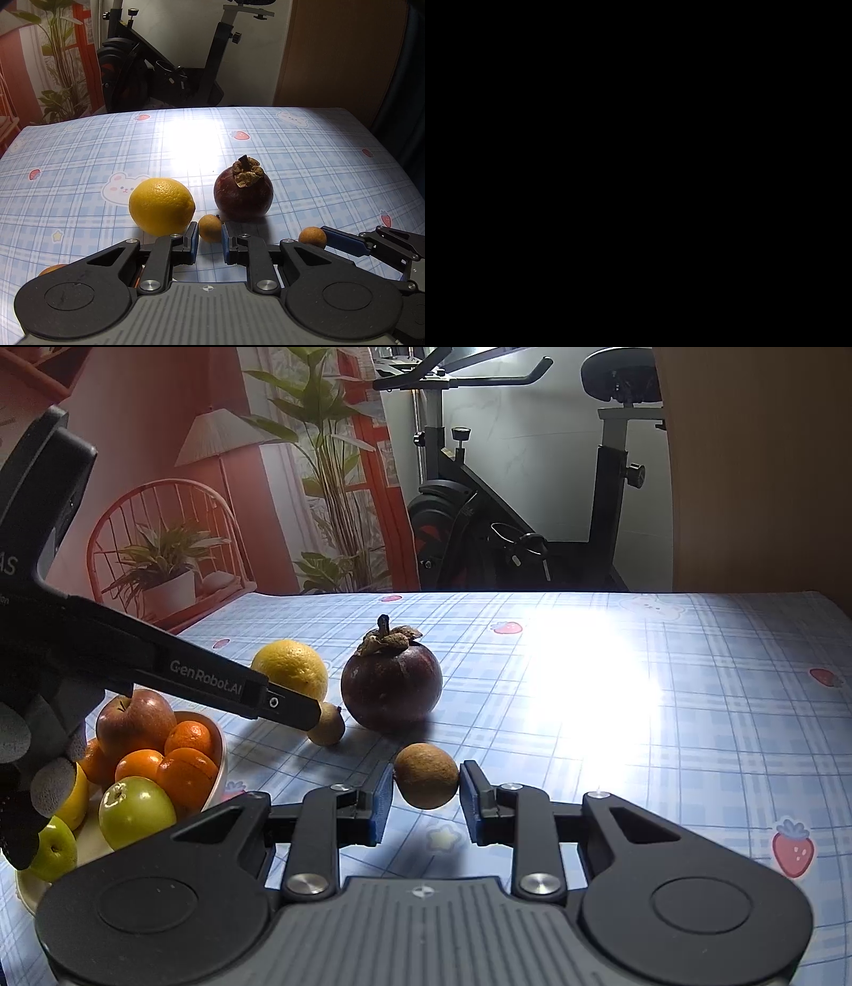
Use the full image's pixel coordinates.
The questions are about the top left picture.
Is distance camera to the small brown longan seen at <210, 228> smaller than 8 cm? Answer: no
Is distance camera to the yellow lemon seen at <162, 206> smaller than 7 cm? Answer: no
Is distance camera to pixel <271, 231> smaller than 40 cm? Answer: yes
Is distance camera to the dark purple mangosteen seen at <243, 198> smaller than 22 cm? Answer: yes
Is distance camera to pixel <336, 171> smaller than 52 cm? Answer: yes
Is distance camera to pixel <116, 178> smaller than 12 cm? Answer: no
